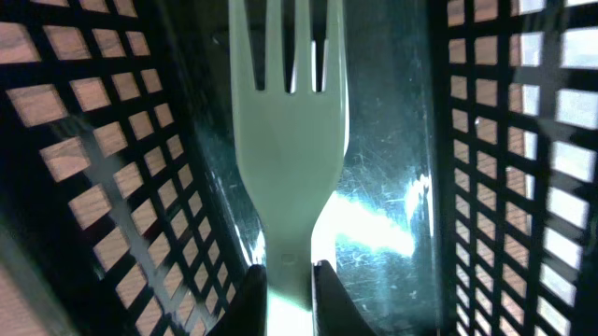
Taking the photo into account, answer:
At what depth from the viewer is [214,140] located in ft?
0.451

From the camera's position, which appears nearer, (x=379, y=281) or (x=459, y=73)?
(x=459, y=73)

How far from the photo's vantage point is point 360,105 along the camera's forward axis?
132 millimetres

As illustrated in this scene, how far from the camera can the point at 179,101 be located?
0.131 meters

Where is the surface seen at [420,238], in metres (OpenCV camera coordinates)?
(0.061, 0.036, 0.157)

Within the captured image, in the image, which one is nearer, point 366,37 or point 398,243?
point 366,37

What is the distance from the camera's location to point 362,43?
0.124 metres

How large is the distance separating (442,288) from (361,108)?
0.114 metres

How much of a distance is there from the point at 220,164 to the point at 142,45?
5.9cm

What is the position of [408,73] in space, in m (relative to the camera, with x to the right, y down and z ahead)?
(0.045, -0.040, 0.128)

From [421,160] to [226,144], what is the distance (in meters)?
0.090

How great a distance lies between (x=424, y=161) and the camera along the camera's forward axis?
5.58 inches

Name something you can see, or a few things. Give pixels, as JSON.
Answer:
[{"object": "white plastic fork", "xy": [288, 140]}]

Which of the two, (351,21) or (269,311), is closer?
(269,311)

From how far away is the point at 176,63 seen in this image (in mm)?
126

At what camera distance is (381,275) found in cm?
16.5

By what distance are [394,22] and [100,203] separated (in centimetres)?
16.0

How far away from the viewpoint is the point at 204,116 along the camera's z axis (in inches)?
5.26
